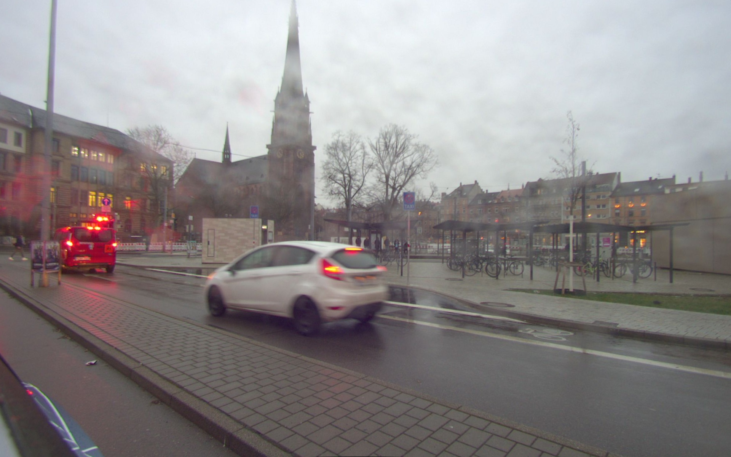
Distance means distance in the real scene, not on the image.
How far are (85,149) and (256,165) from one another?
71.3 m

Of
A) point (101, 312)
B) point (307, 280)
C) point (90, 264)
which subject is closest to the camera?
point (307, 280)

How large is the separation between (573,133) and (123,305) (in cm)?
1363

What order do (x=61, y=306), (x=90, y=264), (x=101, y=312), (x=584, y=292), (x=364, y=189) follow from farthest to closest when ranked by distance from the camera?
(x=364, y=189), (x=90, y=264), (x=584, y=292), (x=61, y=306), (x=101, y=312)

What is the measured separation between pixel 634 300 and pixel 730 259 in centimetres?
1288

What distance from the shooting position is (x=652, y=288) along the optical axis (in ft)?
49.1

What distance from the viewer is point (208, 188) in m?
73.5

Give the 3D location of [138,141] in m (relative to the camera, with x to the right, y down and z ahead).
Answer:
(-39.26, -14.87, 67.47)

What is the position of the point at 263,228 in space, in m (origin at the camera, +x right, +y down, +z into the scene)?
(-5.06, 0.08, 19.91)

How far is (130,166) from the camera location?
224 ft

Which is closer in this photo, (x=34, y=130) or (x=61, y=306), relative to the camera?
(x=61, y=306)

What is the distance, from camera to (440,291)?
11.6m

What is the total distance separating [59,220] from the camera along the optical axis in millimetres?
67197

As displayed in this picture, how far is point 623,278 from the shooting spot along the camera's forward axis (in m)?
18.0

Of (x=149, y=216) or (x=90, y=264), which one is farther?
(x=149, y=216)

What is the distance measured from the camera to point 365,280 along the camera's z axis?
5498 millimetres

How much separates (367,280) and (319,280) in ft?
2.35

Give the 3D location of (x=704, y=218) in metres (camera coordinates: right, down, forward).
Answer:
(18.81, -0.46, 20.73)

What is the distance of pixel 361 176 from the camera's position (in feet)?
226

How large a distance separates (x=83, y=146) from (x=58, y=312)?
8147 cm

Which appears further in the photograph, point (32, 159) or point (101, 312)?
point (32, 159)

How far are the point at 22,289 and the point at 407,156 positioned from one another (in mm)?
56871

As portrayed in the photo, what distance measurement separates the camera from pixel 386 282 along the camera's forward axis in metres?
5.83
